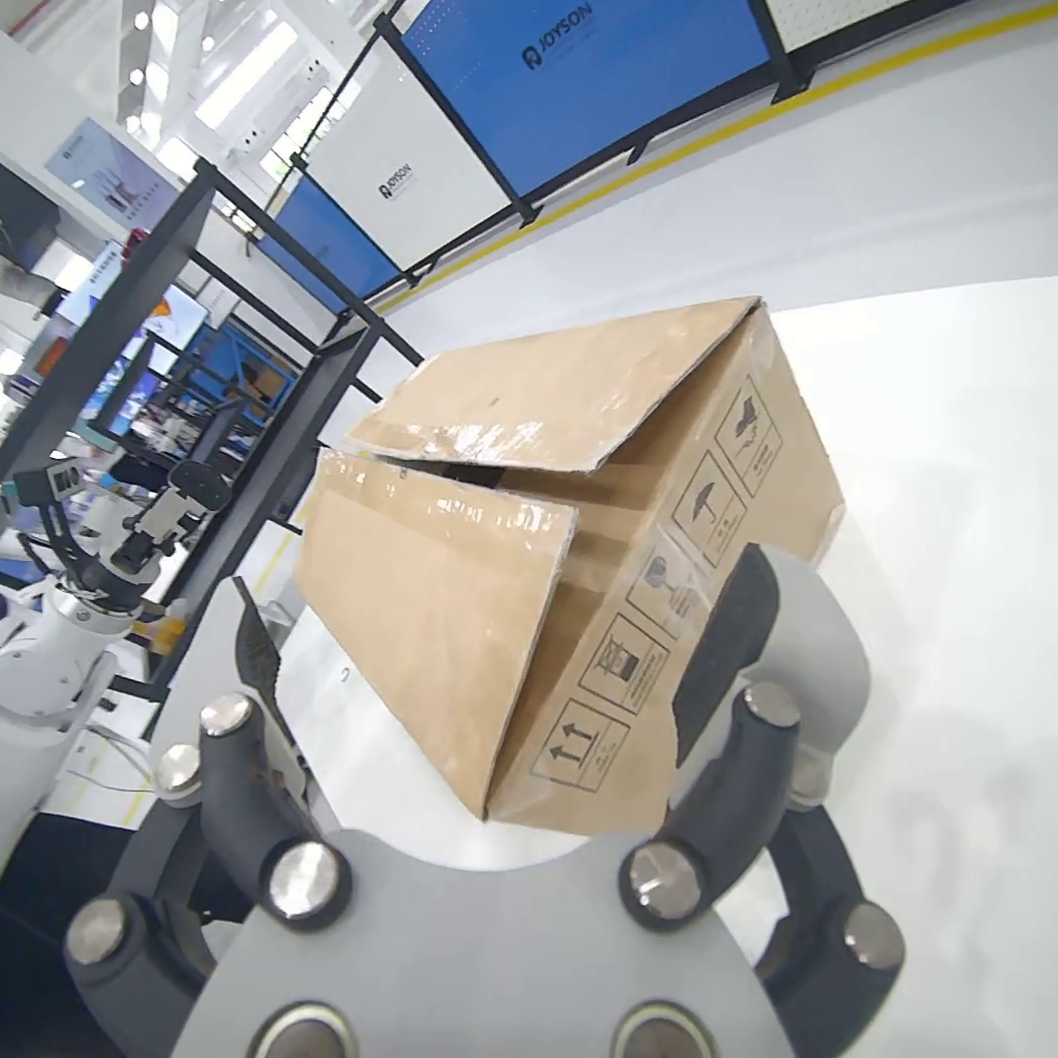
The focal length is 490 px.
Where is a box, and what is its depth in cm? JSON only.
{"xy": [529, 622], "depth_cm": 18.3}
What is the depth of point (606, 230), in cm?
209.3
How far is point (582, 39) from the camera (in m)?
1.88
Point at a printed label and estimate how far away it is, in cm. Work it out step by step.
Pixel: (583, 743)
Edges: (563, 784), (599, 712)
Apparent span = sqrt((599 - 563)^2 + (784 - 712)^2) = 80 px
Physical span ≈ 3.3 cm
Distance = focal length * physical span / apparent span = 490 * 3.3 / 80 = 20.2 cm
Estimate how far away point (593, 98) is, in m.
2.09
